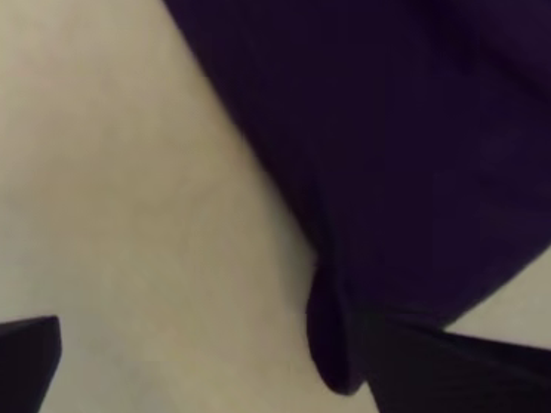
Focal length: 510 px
The range from the camera to the spot at <283, 128> is 199 mm.
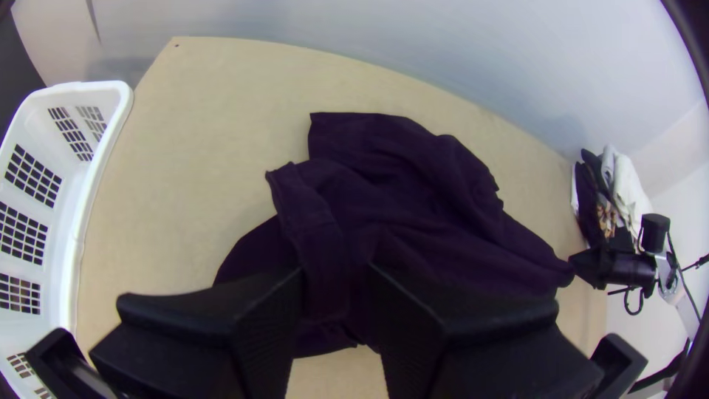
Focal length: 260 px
The range from the camera to the spot at <424, 58> is 467 mm.
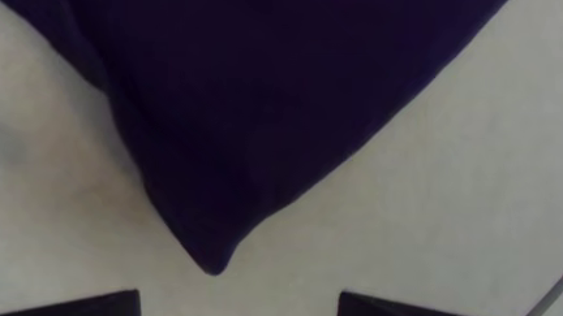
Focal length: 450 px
The range from the camera to the spot at <159, 247> is 147 mm.
